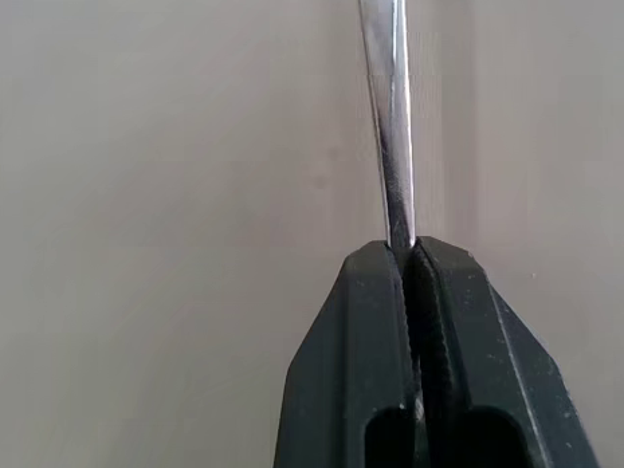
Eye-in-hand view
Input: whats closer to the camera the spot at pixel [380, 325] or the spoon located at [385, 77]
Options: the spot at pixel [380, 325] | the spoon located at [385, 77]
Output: the spot at pixel [380, 325]
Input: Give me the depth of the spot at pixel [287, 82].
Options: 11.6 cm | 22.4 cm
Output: 11.6 cm
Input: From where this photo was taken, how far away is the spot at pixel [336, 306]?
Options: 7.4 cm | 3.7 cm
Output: 7.4 cm
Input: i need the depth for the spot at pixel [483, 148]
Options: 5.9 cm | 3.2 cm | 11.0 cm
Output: 11.0 cm
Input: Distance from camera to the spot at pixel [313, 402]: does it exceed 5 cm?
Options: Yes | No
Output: Yes
